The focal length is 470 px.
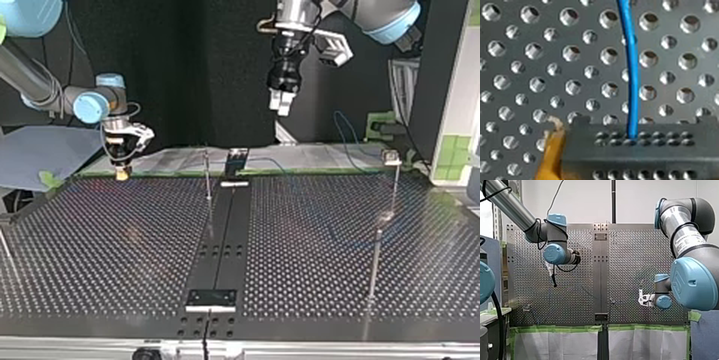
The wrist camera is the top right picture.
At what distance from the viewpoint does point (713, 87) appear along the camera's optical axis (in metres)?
0.239

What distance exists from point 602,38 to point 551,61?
1.26 inches

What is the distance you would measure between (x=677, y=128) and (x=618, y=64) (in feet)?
0.385

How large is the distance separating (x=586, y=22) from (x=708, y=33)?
0.061 m

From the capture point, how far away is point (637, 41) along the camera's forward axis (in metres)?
0.237

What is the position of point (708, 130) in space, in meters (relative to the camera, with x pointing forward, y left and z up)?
(0.126, -0.030, -0.011)

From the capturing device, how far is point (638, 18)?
9.00 inches

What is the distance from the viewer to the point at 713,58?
23.1 centimetres

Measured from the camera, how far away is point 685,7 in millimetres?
222

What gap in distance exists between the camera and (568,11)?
23.8cm

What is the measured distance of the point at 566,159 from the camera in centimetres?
12.5

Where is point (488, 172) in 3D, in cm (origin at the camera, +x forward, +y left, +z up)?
(29.8, 6.8, -5.1)

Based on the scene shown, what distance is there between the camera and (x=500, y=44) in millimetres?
254

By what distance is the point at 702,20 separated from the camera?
0.732 ft

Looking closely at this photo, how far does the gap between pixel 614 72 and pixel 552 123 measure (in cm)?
5.1

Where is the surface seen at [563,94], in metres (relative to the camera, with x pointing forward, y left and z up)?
(0.259, 0.020, -0.003)
